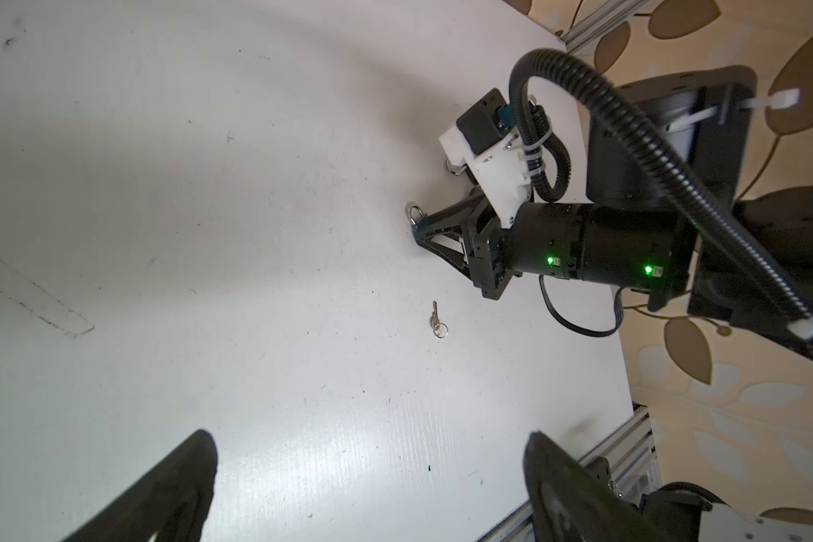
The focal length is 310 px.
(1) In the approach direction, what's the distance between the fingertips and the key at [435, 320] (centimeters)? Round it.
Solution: 22 cm along the approach axis.
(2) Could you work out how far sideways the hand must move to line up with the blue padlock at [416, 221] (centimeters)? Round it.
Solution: Around 5 cm right.
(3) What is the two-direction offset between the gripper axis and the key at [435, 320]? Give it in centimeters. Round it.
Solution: You'd move 7 cm right and 11 cm down.
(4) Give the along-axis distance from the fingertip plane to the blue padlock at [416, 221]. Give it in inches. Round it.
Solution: About 11 in along the axis.
